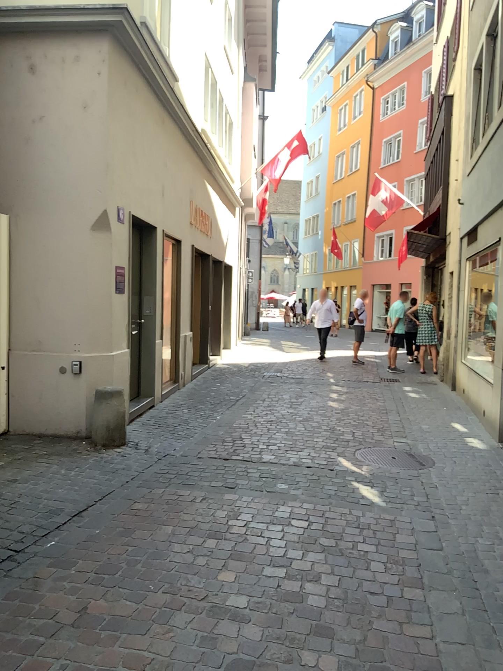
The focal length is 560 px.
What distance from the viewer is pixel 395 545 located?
3.34 metres

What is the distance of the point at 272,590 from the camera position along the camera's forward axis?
275 centimetres

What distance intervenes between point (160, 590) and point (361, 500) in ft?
6.07

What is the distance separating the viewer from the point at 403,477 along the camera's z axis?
15.3ft

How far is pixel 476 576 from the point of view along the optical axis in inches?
118

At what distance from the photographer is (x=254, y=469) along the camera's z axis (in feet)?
15.5

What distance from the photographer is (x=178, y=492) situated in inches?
160

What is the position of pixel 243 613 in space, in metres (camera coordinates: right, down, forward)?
(-0.04, 1.26, 2.53)

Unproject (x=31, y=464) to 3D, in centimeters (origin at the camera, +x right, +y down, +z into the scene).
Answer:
(-183, 108, 465)

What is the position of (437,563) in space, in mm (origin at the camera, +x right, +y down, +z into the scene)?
(1031, 1281, 3127)

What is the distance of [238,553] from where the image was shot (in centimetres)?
313

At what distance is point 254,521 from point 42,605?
4.68 ft

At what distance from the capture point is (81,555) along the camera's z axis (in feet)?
9.97

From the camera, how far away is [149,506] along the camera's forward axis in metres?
3.78
